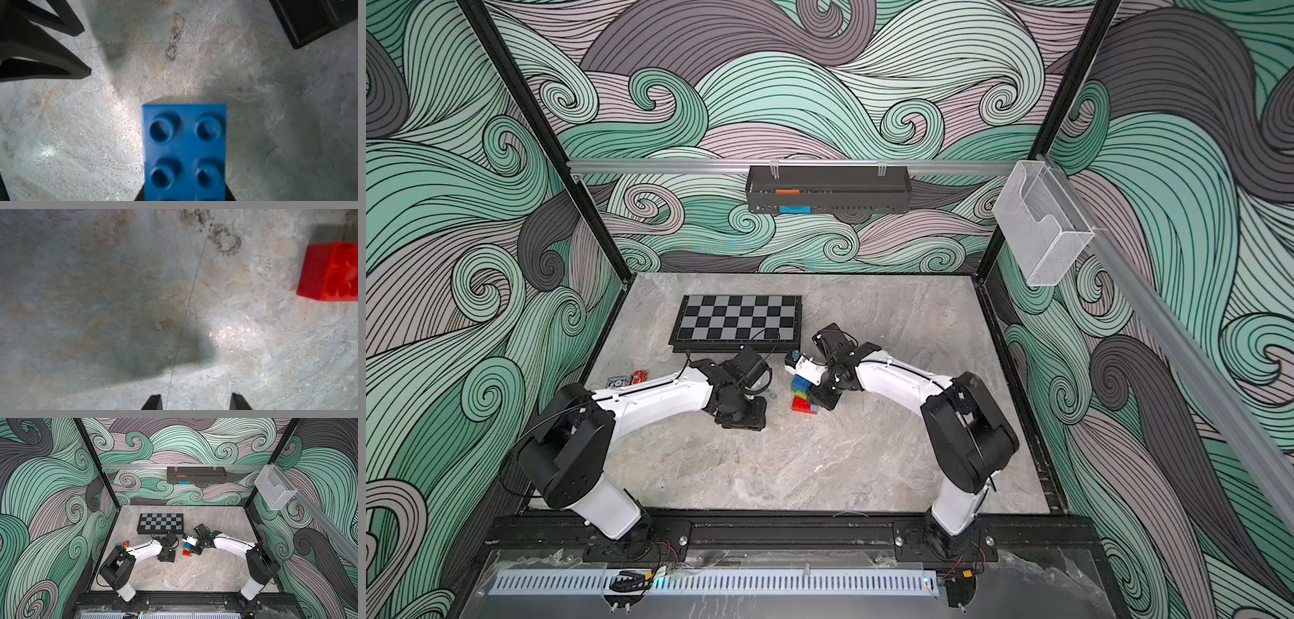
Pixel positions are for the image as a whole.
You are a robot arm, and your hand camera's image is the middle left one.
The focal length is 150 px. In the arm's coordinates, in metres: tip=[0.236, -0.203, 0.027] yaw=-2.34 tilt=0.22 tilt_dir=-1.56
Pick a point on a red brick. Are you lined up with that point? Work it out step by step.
Red brick: pixel (349, 273)
Where the gripper would land: (190, 376)
Gap right in the image ≈ 0.095 m
Gap up in the image ≈ 0.073 m
Image right, in the arm's axes = (cos(yaw), sin(yaw)) = (cos(-2.34), sin(-2.34)) = (-0.696, -0.718)
Image up, in the arm's axes = (-sin(yaw), cos(yaw)) = (0.718, -0.696)
Move = gap right · image right + gap up · image up = 0.095 · (-0.696, -0.718) + 0.073 · (0.718, -0.696) = (-0.014, -0.119) m
Goal = tip + move = (0.236, -0.203) + (-0.014, -0.119) = (0.222, -0.322) m
Distance to move = √((-0.014)² + (-0.119)²) = 0.120 m
Lined up (within 0.02 m)? 0.120 ≥ 0.02, so no
